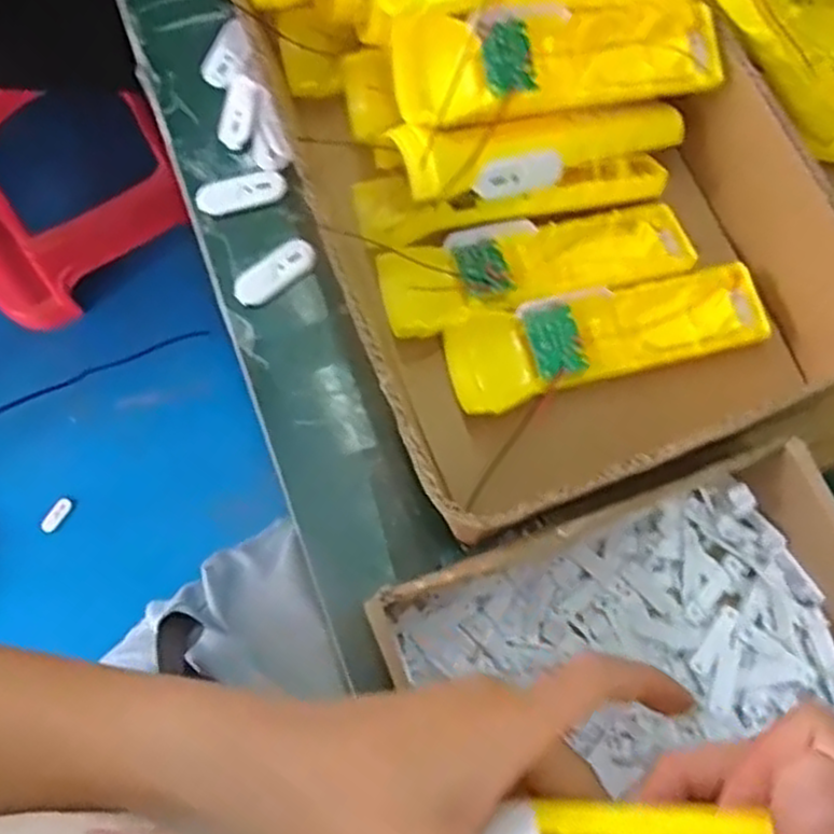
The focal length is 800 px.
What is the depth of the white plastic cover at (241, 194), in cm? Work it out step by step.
Endpoints: (195, 204), (287, 183)
True size: about 5.5 cm
Apparent size = sqrt((287 - 195)^2 + (204 - 183)^2) = 94 px
Distance = focal length * true size / apparent size = 800 * 5.5 / 94 = 46.8 cm
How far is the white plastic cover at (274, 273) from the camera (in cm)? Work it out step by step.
Endpoints: (237, 300), (313, 247)
True size: about 5.3 cm
Apparent size = sqrt((313 - 237)^2 + (300 - 247)^2) = 93 px
Distance = focal length * true size / apparent size = 800 * 5.3 / 93 = 45.6 cm
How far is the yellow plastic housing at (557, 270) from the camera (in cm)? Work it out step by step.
Endpoints: (383, 301), (688, 236)
True size: about 16.3 cm
Apparent size = sqrt((688 - 383)^2 + (301 - 236)^2) = 312 px
Distance = focal length * true size / apparent size = 800 * 16.3 / 312 = 41.8 cm
